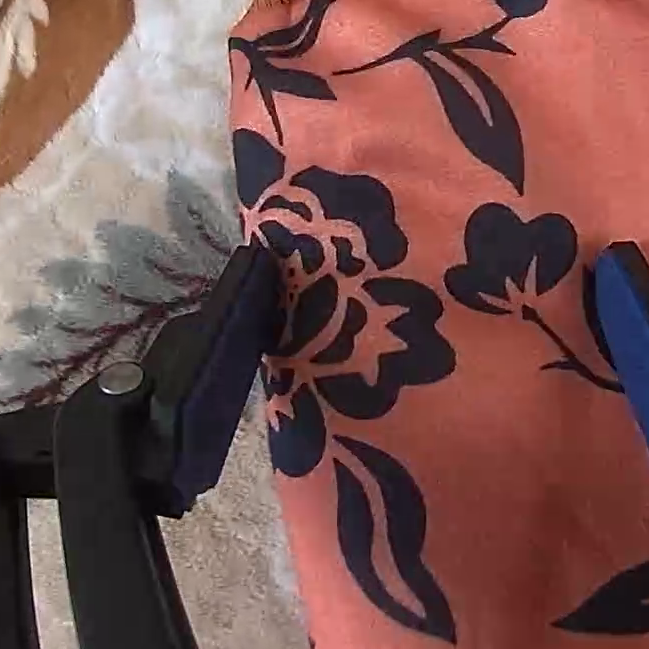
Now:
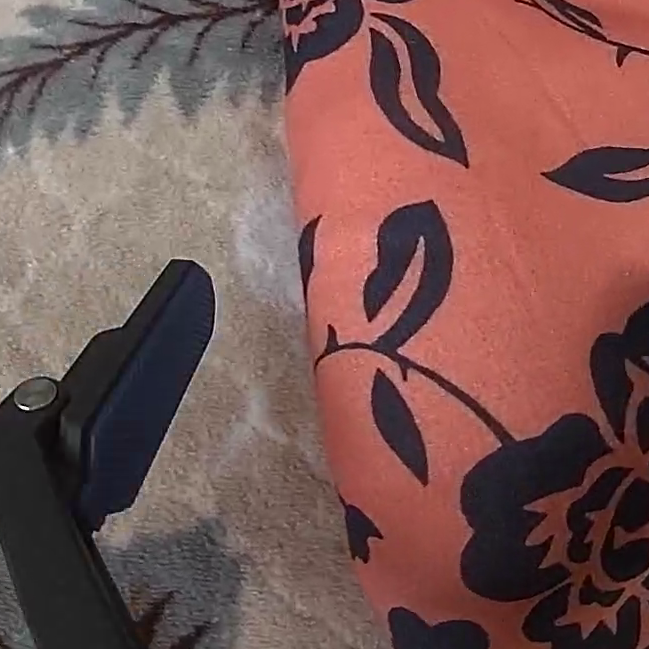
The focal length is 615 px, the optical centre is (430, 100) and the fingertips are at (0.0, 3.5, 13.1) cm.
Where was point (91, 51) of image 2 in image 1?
[84, 366]
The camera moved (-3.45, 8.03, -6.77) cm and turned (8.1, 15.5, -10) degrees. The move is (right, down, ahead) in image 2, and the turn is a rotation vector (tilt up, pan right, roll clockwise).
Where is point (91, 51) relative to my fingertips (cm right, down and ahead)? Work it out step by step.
Same point in image 1: (84, 366)
Lens distortion: too large to triangulate
Depth ≈ 16.0 cm
Right of the camera ≈ -9.9 cm
Down from the camera ≈ -1.4 cm
From the fingertips = (right, down, depth) - fingertips = (-9.9, -1.4, 16.0) - (0.0, 3.5, 13.1) = (-9.9, -4.9, 2.9) cm
Between the fingers? no
